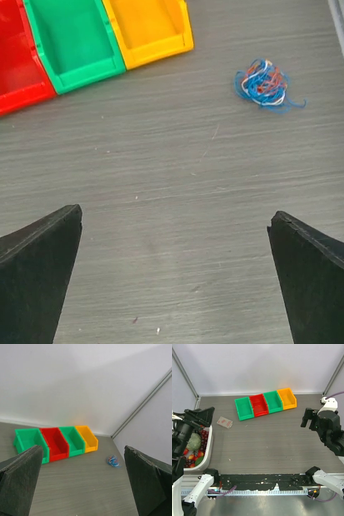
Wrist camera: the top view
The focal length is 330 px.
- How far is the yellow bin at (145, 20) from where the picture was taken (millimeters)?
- Approximately 604 mm.
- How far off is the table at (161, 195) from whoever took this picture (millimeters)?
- The table at (161, 195) sits about 506 mm away.
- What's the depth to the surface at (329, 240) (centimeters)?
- 10.5 cm, roughly.
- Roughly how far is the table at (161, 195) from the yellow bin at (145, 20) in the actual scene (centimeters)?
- About 33.2 cm, straight-line.
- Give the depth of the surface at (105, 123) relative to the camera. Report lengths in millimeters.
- It's 548 mm away.
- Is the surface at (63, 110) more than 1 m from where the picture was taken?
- no
